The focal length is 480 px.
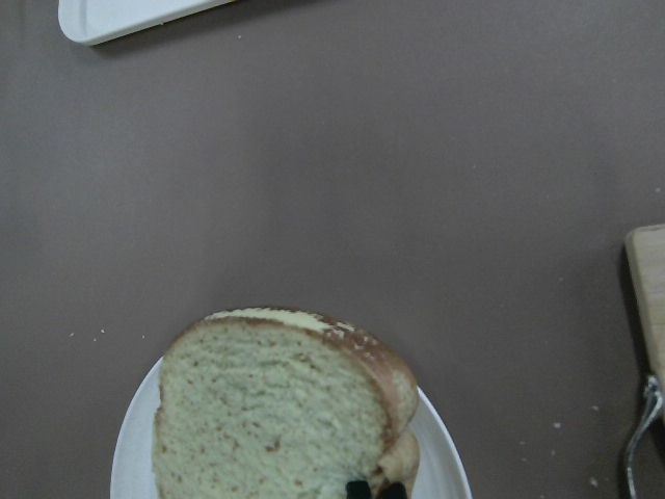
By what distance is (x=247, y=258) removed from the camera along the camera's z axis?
29.3 centimetres

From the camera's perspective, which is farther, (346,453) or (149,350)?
(149,350)

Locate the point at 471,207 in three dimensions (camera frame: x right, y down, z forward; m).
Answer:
(0.072, -0.021, 0.250)

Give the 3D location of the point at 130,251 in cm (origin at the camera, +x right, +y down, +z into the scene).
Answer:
(-13.8, 0.2, 32.7)

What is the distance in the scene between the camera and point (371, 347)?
0.18 metres

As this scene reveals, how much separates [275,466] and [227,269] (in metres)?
0.14

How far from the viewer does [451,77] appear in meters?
0.26

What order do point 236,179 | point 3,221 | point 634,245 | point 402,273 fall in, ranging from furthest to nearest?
point 3,221, point 236,179, point 402,273, point 634,245

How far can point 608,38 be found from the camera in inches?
9.39

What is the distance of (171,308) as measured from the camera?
30.8 cm

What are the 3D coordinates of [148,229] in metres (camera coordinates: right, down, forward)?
(-0.125, -0.013, 0.324)

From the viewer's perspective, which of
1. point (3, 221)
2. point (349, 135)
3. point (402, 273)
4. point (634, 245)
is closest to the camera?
point (634, 245)

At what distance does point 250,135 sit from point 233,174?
2.7 centimetres

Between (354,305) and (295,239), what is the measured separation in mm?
53

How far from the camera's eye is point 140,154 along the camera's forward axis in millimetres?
335

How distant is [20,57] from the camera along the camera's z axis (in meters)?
0.40

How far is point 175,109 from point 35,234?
14.7 cm

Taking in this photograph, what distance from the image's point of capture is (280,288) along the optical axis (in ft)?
0.93

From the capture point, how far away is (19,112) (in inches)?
15.28

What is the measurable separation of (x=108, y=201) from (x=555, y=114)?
29.0 cm

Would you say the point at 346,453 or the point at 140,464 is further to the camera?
the point at 140,464

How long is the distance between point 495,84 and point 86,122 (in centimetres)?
29.0

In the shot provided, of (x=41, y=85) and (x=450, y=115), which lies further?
(x=41, y=85)
